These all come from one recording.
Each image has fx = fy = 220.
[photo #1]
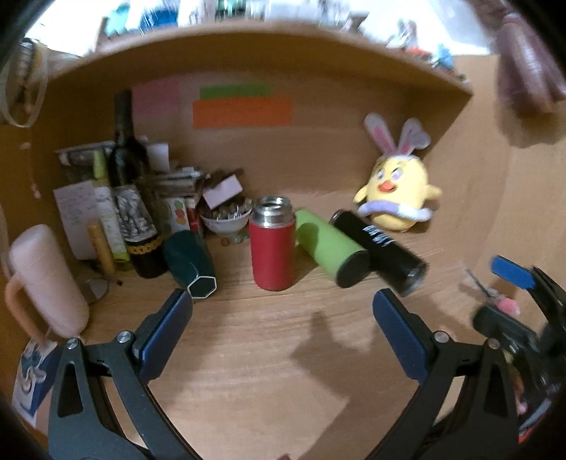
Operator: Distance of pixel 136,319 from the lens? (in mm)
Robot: Approx. 233 mm
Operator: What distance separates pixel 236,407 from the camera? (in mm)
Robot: Approx. 155 mm
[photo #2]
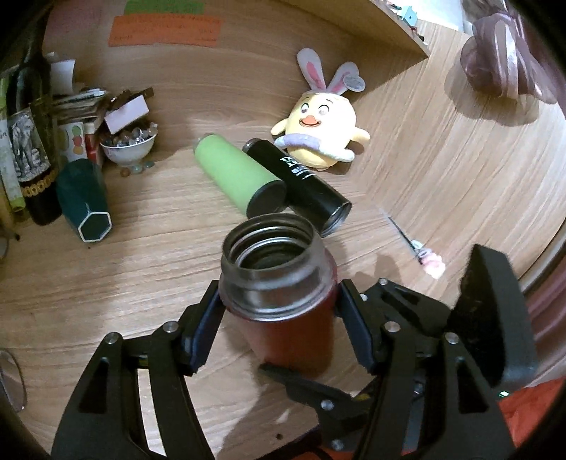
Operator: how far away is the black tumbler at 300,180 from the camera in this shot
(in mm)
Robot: Approx. 300 mm
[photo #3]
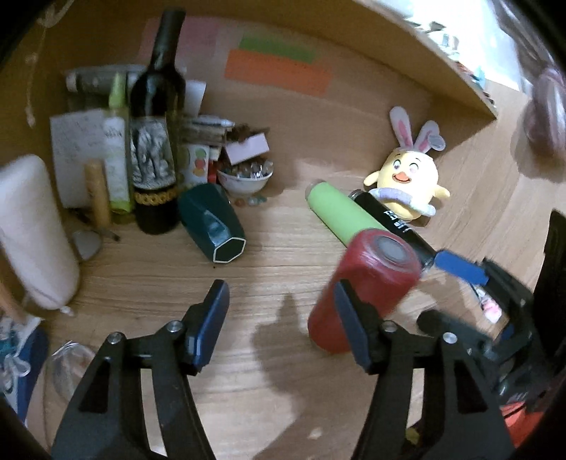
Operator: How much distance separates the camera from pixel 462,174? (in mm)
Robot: Approx. 374 mm
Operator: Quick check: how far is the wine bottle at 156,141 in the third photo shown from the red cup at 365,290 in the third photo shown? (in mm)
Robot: Approx. 246 mm
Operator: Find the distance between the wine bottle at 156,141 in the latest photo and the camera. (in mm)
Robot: Approx. 197 mm
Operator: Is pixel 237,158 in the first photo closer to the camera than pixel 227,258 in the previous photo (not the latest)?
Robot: No
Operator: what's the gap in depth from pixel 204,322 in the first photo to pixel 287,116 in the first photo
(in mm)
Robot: Approx. 174 mm
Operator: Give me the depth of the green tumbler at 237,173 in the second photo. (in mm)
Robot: Approx. 270 mm
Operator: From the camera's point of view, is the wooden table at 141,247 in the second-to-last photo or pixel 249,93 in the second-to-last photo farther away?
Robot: Pixel 249,93 in the second-to-last photo
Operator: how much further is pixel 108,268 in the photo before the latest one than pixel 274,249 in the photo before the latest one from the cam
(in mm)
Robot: Approx. 61 mm
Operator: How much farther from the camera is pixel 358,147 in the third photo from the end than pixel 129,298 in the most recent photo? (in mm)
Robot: 307 mm
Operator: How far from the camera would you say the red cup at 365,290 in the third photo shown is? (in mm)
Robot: Approx. 130 mm
